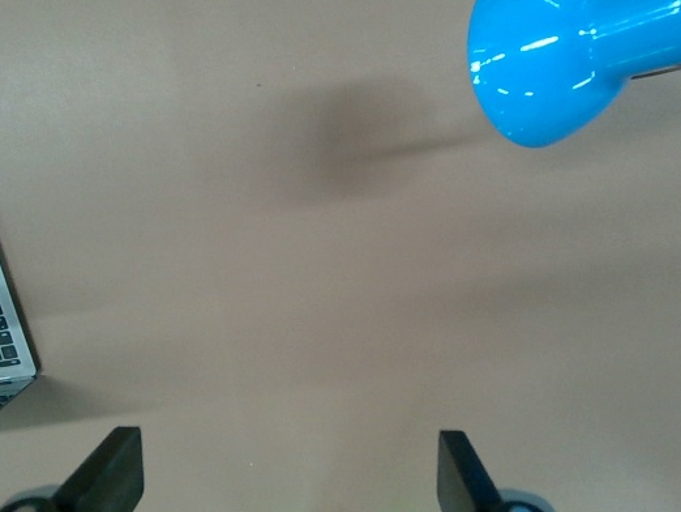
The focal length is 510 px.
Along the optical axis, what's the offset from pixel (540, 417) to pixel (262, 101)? -11.5 cm.
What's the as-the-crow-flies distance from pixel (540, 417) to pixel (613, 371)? 10.7 cm.
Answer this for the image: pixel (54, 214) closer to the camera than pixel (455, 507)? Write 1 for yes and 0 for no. 0
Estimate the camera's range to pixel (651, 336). 62.8 cm.
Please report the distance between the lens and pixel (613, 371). 63.8 cm.
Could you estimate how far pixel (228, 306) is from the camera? 59.3 cm.
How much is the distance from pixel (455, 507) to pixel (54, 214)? 56.3 cm.
